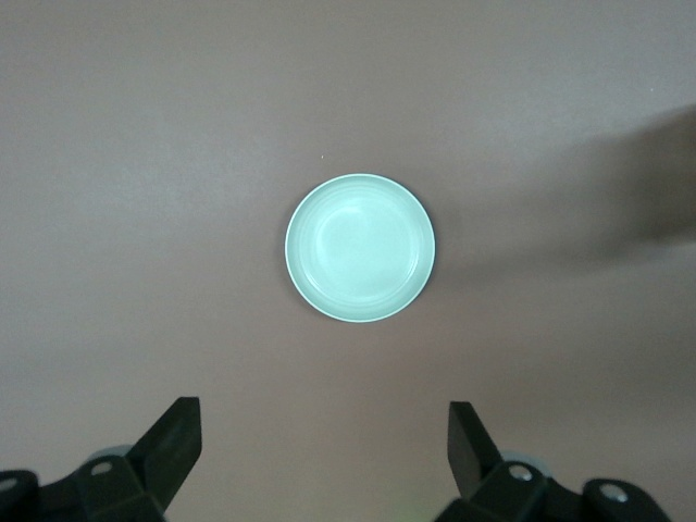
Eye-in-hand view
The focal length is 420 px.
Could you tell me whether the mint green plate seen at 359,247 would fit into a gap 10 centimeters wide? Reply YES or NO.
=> NO
